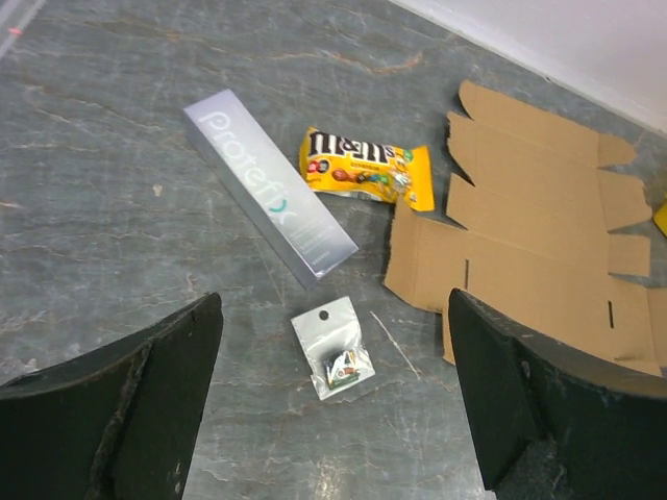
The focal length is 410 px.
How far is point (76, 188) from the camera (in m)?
0.308
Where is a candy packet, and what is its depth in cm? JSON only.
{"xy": [339, 166], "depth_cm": 34.7}
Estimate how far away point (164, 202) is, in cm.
32.4
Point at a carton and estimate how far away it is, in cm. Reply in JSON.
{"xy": [534, 252], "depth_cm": 42.3}
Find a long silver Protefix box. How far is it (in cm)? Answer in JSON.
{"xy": [248, 164], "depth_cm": 31.5}
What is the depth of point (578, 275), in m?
0.431
